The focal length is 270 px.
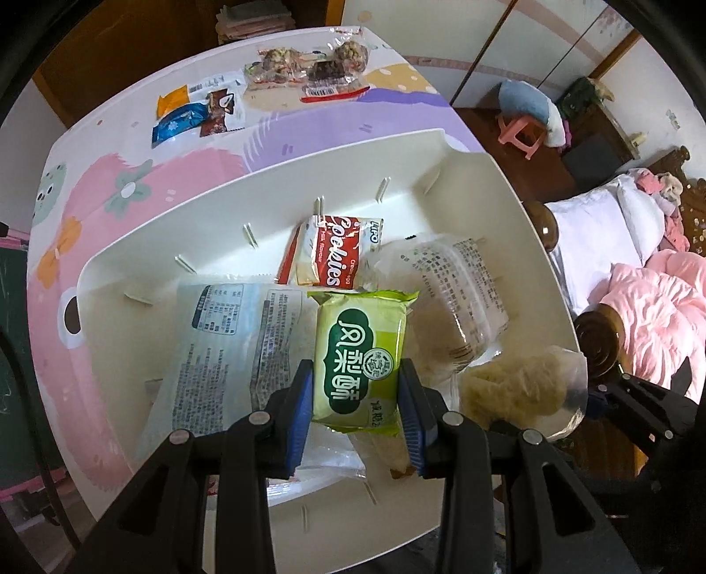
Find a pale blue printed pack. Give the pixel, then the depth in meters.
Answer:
[230, 345], 0.152 meters

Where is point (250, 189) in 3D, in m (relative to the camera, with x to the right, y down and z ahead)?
(-0.062, -0.068, 0.151)

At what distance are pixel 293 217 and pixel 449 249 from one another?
12.3 centimetres

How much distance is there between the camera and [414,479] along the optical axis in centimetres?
17.7

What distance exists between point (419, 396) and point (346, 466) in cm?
7.2

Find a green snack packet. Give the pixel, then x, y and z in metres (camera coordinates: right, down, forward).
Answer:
[360,353], at (0.004, 0.022, 0.111)

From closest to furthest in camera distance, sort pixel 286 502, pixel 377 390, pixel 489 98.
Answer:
pixel 377 390 → pixel 286 502 → pixel 489 98

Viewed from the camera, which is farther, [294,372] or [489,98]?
[489,98]

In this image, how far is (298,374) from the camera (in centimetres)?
10.4

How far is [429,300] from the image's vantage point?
17.5 centimetres

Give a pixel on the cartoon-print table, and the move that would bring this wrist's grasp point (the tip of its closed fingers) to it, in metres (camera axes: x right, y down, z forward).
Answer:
[176, 168], offset (-0.188, -0.176, 0.092)

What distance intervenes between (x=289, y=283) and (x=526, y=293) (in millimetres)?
192

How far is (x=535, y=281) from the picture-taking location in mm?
178

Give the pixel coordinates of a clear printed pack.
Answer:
(449,282)

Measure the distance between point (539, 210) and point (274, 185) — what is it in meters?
0.497

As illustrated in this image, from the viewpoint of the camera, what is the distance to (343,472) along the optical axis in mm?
127

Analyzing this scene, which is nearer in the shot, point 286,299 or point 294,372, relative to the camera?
point 294,372

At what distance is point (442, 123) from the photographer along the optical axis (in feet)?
0.933

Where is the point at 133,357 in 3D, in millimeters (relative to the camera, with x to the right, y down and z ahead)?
(-163, 43, 151)

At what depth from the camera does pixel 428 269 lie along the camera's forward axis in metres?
0.175

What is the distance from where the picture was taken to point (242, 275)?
211 millimetres

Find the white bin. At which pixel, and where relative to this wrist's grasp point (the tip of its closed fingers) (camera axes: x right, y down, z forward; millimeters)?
(507, 194), offset (119, -115, 41)
